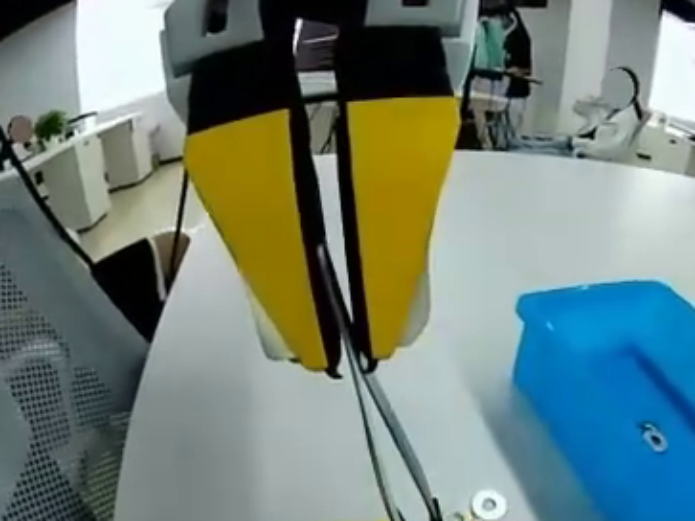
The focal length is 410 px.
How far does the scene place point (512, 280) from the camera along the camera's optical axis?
30.7 cm

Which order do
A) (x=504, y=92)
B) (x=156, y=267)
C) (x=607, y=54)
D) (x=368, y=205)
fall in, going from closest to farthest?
(x=368, y=205)
(x=156, y=267)
(x=504, y=92)
(x=607, y=54)

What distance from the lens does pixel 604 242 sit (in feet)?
1.23

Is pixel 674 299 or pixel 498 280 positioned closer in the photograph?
pixel 674 299

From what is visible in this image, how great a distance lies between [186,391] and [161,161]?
15.119 ft

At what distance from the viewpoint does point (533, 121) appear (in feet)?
13.10

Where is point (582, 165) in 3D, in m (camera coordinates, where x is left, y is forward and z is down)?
(-0.451, 0.695, -0.211)

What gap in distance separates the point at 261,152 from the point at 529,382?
182 mm

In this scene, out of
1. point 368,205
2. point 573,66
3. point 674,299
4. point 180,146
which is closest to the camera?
point 368,205

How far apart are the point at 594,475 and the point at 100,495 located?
25.9cm

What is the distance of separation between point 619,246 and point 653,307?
7.81 inches

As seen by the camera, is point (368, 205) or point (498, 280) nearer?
point (368, 205)

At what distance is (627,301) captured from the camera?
0.680ft

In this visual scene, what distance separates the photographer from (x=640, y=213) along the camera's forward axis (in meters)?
0.47

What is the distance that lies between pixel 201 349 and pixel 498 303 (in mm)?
211

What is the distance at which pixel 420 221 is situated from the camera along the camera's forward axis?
0.218 feet

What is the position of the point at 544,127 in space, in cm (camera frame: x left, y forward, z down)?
(-210.3, 401.2, -160.0)

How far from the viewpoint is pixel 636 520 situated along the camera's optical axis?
0.342 ft

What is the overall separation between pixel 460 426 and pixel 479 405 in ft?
0.06

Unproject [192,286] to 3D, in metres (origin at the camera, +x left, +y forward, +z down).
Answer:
(0.132, 0.327, 0.017)

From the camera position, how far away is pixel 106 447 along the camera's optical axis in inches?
7.66

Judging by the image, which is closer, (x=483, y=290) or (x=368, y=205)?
(x=368, y=205)

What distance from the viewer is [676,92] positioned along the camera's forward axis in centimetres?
340.7
